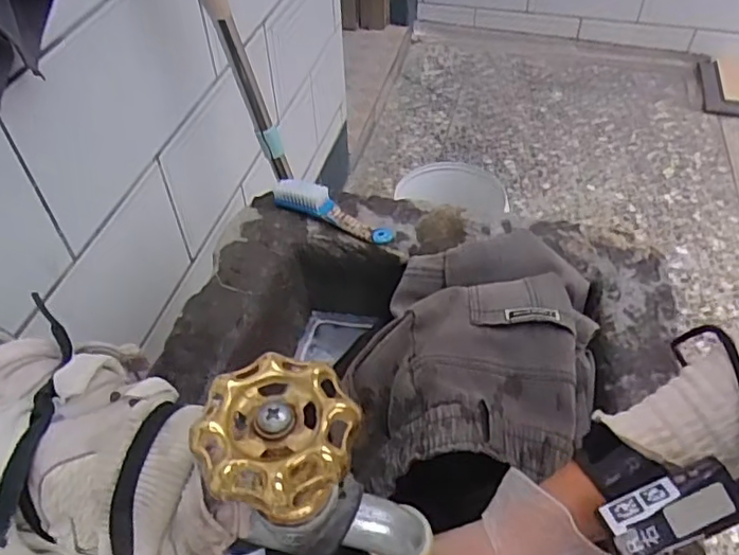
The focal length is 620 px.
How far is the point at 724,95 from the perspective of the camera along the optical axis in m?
2.17

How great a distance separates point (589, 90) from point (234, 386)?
90.47 inches

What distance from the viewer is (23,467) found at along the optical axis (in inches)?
8.35

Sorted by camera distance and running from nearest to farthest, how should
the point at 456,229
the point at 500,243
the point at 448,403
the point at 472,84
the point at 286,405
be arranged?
1. the point at 286,405
2. the point at 448,403
3. the point at 500,243
4. the point at 456,229
5. the point at 472,84

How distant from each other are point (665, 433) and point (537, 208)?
148.8 centimetres

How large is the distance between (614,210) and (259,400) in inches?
70.87

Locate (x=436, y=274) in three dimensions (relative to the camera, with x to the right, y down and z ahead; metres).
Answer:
(0.073, -0.003, 0.667)

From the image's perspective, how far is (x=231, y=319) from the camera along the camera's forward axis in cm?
61.7

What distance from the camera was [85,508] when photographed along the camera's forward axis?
0.21 meters

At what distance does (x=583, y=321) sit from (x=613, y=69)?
6.534 ft

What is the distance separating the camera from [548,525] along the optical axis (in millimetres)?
347

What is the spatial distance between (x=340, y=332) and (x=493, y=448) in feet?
1.22

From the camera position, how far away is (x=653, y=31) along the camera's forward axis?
220.4 centimetres

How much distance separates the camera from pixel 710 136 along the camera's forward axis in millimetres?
2013

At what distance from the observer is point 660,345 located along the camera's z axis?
608mm

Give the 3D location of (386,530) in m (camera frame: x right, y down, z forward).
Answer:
(0.006, 0.088, 0.214)

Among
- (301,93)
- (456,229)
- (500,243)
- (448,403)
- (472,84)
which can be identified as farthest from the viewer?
(472,84)

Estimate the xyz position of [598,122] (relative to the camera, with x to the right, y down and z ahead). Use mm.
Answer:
(770, -521, 2077)

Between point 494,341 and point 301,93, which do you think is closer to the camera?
point 494,341

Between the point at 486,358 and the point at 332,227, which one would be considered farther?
the point at 332,227

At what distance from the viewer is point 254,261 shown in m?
0.68

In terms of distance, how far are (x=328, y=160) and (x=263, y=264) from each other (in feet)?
3.28

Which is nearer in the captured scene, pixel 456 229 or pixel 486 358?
pixel 486 358
